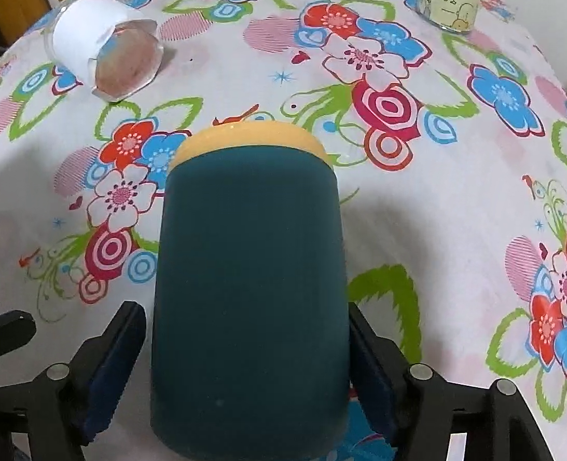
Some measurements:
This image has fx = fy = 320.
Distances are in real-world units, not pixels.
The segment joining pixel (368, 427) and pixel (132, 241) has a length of 14.1 cm.
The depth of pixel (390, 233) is 15.1 cm.
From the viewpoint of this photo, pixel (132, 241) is 14.7 cm away.
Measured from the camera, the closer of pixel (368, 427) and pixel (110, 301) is pixel (368, 427).
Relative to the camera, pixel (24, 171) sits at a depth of 16.8 cm.
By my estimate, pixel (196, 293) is 8.5 cm from the camera.
